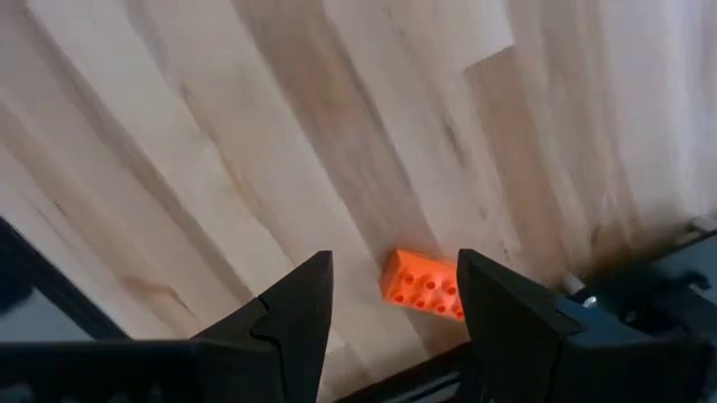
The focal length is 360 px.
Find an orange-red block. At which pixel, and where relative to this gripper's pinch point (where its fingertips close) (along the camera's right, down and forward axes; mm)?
(424, 284), offset (29, 37, 137)

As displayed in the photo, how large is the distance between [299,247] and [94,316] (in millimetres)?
153

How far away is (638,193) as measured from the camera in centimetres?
26.2

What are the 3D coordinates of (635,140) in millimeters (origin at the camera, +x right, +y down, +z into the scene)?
(183, -42, 244)

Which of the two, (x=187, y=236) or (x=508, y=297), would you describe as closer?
(x=508, y=297)

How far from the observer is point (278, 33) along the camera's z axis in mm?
192

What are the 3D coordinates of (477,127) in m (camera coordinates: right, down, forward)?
(0.070, -0.047, 0.227)

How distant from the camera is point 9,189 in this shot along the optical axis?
0.683ft

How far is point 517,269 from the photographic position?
0.279 metres

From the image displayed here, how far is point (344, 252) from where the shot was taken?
0.836 ft

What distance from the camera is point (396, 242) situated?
0.840ft

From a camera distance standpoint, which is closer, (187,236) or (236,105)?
(236,105)

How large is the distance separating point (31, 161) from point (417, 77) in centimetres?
22.5

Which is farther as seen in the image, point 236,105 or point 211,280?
point 211,280

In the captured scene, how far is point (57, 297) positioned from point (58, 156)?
0.104m

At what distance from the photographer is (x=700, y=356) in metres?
0.036

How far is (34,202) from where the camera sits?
21.3cm

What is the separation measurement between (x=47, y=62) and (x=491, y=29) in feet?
0.777
